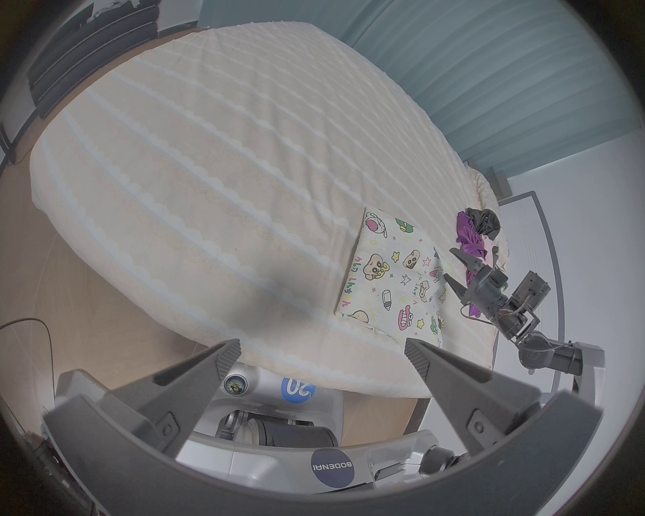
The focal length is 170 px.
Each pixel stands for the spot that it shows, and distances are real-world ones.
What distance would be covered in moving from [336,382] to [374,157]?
1.612ft

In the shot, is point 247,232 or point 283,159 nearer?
point 247,232

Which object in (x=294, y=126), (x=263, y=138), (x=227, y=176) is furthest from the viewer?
(x=294, y=126)

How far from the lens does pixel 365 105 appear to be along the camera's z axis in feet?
1.463

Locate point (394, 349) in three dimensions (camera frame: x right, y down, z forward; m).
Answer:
(0.147, 0.183, 0.311)

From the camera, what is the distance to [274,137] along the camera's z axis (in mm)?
268

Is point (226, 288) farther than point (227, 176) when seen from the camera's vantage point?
No

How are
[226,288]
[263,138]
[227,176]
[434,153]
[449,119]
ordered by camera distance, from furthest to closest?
1. [449,119]
2. [434,153]
3. [263,138]
4. [227,176]
5. [226,288]

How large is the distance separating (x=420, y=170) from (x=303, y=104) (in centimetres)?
42.5

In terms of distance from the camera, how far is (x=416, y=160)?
513 mm

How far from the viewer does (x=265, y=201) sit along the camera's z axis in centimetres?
24.2

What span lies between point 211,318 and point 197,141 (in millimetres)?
261

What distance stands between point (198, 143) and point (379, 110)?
59.5 cm

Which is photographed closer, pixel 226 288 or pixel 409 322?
pixel 226 288

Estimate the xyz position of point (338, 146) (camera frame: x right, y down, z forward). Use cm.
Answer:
(3.5, -24.2, 33.8)

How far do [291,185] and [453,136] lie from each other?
163.9 centimetres

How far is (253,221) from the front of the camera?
0.229m

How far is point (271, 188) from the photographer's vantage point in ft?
0.821

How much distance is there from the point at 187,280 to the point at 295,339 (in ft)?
0.526

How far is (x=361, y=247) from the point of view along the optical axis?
0.275 m

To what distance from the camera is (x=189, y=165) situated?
7.62 inches

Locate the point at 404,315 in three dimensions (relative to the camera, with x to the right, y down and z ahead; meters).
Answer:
(0.153, 0.105, 0.294)

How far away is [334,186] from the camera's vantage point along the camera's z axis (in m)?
0.311
